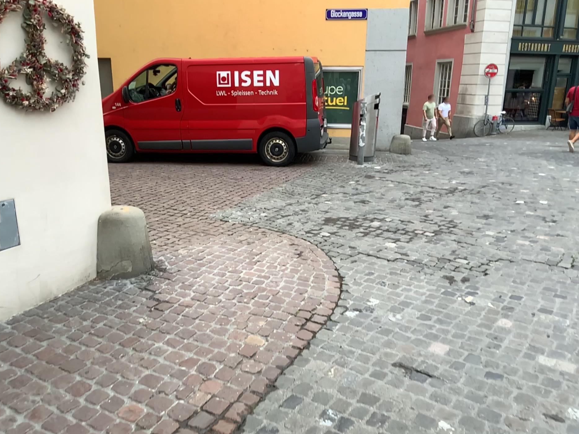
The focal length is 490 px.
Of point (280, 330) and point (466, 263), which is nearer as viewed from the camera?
point (280, 330)

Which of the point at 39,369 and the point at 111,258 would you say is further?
the point at 111,258

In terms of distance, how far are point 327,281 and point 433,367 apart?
1.27 meters

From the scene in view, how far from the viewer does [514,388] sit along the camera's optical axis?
2393 millimetres

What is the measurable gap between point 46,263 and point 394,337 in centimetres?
227

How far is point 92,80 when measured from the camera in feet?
11.0

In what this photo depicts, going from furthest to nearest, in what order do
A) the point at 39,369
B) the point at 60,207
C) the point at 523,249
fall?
the point at 523,249, the point at 60,207, the point at 39,369

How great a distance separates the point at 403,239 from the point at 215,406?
2.89 meters

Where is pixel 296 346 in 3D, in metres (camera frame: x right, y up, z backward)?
(0.04, -0.74, -2.82)

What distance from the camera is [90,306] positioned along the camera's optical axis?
318 centimetres

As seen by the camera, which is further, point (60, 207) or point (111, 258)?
point (111, 258)

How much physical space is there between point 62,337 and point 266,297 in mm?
1294

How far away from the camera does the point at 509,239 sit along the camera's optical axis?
15.4 feet

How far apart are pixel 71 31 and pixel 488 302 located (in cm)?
326

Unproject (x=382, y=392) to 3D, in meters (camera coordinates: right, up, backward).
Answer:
(0.45, -0.85, -2.37)

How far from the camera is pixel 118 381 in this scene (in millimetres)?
2445

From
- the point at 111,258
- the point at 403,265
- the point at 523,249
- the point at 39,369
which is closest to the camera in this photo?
the point at 39,369

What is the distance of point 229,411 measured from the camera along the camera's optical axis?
2.26 m

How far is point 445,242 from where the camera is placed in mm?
4638

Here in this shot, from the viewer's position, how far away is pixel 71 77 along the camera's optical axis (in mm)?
3175

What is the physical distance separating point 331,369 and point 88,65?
2505 millimetres

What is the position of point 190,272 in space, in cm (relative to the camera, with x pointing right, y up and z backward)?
(-76, -42, -376)

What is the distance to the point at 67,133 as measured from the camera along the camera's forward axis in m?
3.22
